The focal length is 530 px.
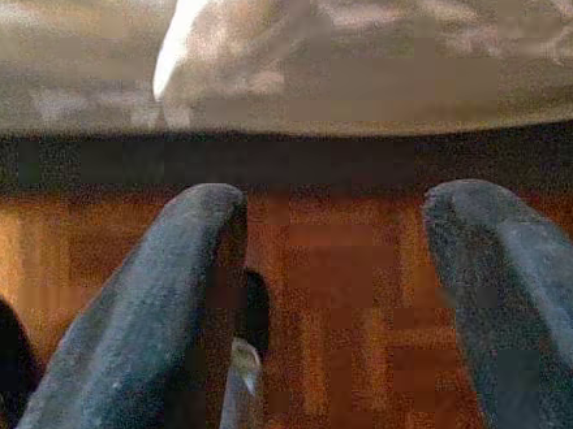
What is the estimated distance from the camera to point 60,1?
0.800 feet

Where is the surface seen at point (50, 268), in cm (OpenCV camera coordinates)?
(-28.0, 6.4, 65.4)

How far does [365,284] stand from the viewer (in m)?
0.674

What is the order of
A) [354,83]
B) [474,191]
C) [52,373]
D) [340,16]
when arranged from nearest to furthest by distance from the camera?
1. [52,373]
2. [474,191]
3. [340,16]
4. [354,83]

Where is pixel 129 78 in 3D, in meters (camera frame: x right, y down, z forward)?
(-0.082, -0.072, 0.283)

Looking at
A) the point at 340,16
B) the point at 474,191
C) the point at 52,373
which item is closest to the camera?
the point at 52,373

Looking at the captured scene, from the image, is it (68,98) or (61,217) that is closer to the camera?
(68,98)

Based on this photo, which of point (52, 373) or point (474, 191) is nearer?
point (52, 373)

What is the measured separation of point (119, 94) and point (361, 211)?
16.85 inches

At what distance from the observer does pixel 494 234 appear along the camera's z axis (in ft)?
0.232

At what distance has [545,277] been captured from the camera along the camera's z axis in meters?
0.061

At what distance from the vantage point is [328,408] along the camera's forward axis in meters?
0.682

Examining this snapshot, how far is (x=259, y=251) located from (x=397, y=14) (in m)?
0.492

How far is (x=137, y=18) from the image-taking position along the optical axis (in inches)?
9.76

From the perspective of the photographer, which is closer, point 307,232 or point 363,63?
point 363,63

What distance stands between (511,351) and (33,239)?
26.51 inches

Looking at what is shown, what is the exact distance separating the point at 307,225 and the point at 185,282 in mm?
610

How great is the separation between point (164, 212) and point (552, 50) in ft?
0.759

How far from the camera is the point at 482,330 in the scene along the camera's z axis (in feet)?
0.249

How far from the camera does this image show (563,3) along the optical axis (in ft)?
0.660

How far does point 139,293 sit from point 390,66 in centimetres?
21.4

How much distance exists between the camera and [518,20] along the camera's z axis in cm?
21.3

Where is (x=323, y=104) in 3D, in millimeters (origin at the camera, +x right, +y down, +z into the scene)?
(22, -62, 294)
